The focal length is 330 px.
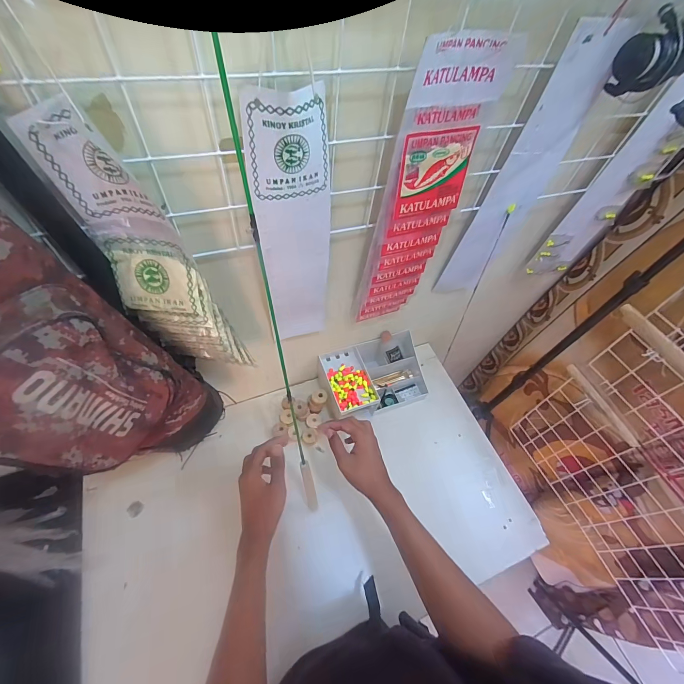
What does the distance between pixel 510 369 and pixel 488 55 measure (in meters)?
0.899

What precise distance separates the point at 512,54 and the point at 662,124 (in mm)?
310

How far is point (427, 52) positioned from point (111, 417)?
49.6cm

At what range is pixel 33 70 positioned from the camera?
237 millimetres

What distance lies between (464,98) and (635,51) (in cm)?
19.7

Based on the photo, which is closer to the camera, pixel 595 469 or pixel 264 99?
pixel 264 99

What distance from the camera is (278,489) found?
461 millimetres

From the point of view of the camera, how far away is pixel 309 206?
0.378 m

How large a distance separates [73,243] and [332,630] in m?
0.658

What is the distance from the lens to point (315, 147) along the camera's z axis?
330 millimetres

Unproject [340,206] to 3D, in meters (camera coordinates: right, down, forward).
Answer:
(-0.002, -0.189, 0.459)

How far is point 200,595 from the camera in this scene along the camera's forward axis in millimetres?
591

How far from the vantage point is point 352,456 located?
0.482 metres

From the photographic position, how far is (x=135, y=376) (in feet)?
1.273

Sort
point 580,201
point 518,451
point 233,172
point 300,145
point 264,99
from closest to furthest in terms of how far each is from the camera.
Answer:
point 264,99 < point 300,145 < point 233,172 < point 580,201 < point 518,451

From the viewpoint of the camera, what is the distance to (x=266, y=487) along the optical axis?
1.491 ft

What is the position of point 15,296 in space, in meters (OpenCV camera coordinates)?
(-0.263, -0.036, 0.264)

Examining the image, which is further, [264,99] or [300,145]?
[300,145]

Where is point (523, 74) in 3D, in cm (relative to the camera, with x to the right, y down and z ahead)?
(21.1, -30.9, 38.0)

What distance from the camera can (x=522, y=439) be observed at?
1.003 metres

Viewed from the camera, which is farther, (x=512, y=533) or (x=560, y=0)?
(x=512, y=533)

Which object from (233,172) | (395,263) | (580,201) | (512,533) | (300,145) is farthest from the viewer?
(512,533)

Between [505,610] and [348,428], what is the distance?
1.232m
